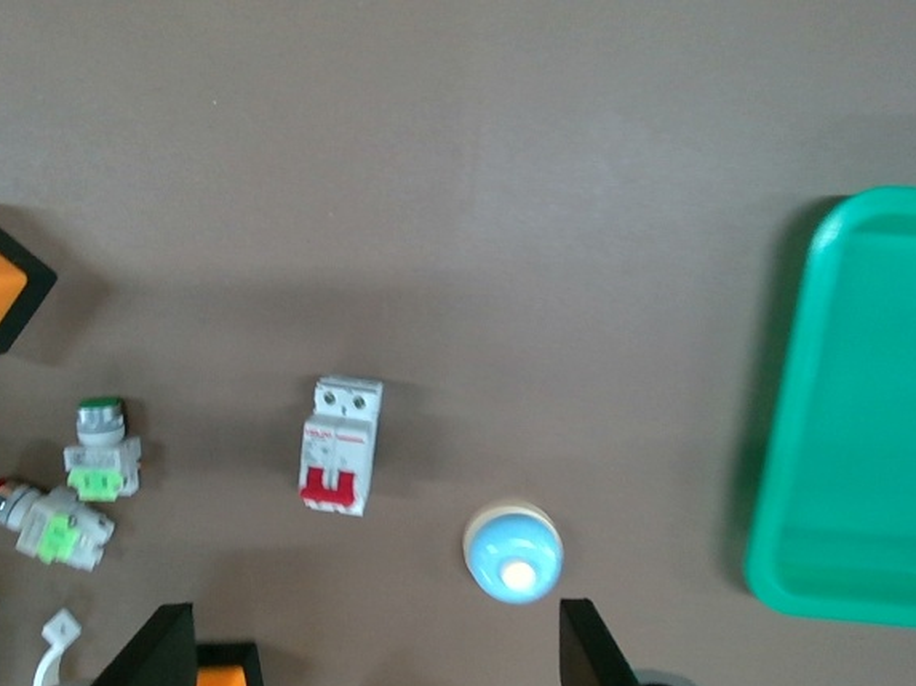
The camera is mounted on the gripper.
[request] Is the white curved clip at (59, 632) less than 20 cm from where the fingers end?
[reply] No.
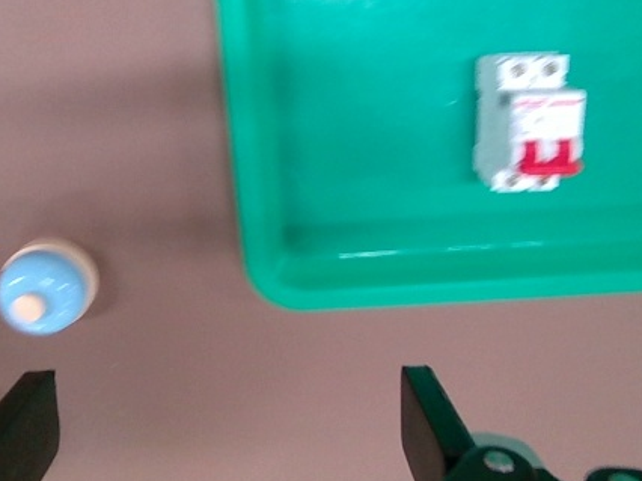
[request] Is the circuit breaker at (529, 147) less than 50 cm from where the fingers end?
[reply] Yes.
